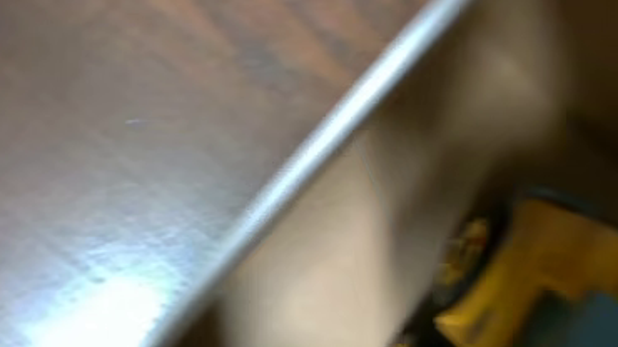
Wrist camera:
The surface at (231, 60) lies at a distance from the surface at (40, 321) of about 10.2 cm.
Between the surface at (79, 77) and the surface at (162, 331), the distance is 8.3 cm.
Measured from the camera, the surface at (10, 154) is 17.5 cm away.
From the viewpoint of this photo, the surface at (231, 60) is 17.2 cm away.
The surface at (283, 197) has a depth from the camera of 17.0 cm.
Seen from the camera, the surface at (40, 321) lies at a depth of 17.5 cm.
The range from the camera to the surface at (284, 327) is 17.0 cm.
